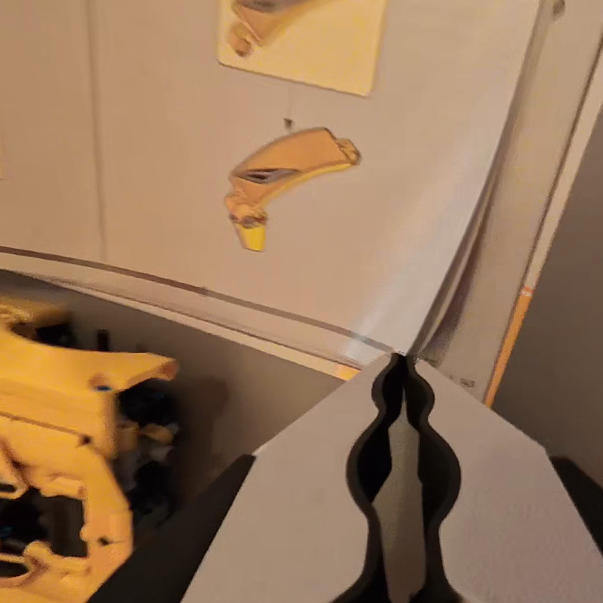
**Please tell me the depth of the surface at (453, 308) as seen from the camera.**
6.5 in

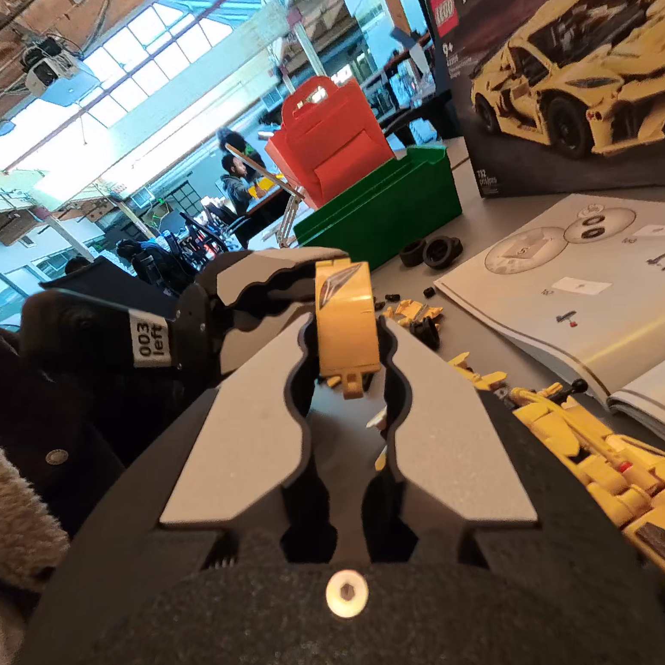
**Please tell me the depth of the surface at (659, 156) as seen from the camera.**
12.4 in

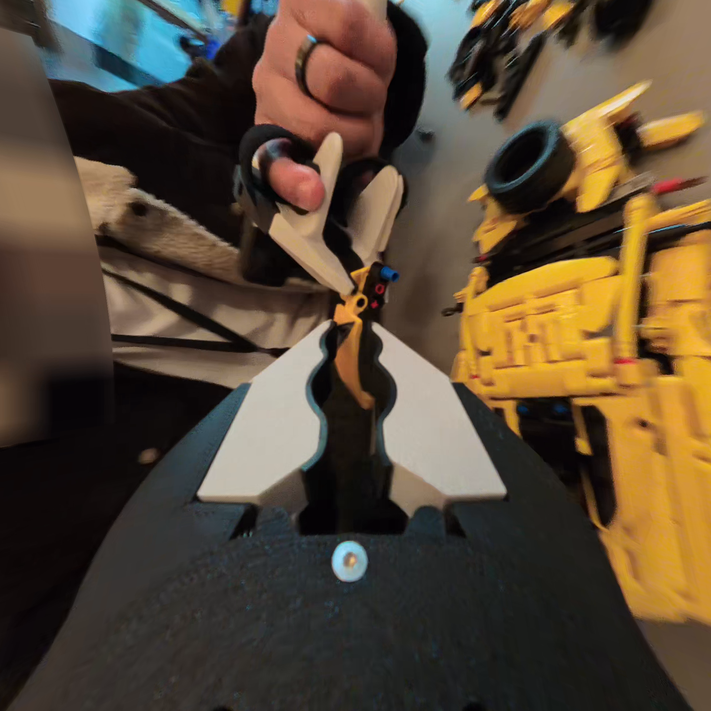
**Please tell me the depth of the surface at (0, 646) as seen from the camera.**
8.3 in

